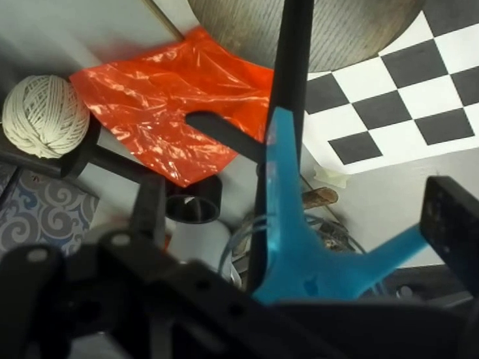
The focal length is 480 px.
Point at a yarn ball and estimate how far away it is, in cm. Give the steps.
Location: (44, 108)
Endpoints: (18, 83), (69, 152)
Apparent size = √((69 − 18)² + (152 − 83)²) = 86 px
Actual size ≈ 7.8 cm
Depth = focal length × actual size ÷ apparent size = 480 × 7.8 ÷ 86 = 43.5 cm
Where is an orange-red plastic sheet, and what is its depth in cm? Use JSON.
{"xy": [139, 92], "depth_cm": 41.6}
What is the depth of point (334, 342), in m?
0.086
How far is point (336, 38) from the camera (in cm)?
35.0
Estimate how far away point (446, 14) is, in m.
0.335
